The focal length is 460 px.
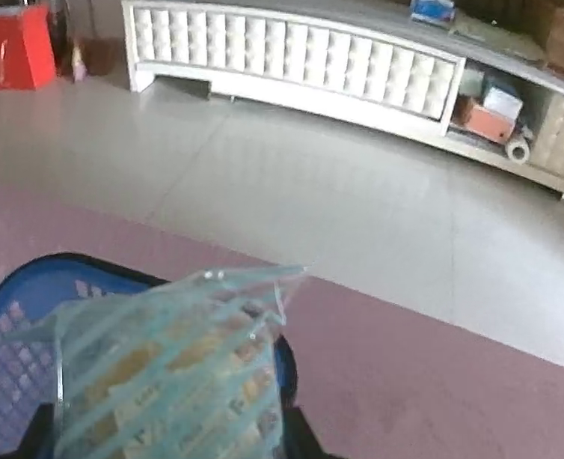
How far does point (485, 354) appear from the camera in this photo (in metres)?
0.38

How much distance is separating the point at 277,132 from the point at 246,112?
0.502 feet

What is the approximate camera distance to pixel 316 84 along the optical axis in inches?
55.94

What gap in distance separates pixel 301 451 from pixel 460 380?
0.32 meters

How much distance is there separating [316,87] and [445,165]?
18.82 inches

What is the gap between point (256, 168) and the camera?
1.29 metres

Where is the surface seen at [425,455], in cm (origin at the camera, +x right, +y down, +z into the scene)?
(11.7, 16.1, 30.4)

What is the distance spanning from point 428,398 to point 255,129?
1201 millimetres

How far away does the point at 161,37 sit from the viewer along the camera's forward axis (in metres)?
1.43

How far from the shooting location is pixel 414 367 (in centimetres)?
36.1

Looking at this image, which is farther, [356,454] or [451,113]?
[451,113]

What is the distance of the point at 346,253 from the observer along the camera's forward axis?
3.569 ft

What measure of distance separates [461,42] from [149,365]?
1.39 m

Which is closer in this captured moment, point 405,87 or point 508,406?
point 508,406

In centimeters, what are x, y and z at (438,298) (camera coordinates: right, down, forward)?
(37.2, 14.6, 102.0)

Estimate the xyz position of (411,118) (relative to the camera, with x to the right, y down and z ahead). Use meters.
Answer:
(0.424, -0.355, 1.399)

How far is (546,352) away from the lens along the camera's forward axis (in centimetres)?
94.7

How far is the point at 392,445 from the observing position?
30.7 centimetres

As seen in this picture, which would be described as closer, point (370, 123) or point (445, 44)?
point (445, 44)

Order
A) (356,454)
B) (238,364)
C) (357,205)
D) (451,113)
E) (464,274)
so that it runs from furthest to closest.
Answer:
(451,113)
(357,205)
(464,274)
(356,454)
(238,364)

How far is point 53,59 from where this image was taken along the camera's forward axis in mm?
1656

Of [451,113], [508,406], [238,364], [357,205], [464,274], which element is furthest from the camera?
[451,113]

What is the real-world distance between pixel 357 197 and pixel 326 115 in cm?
37.2
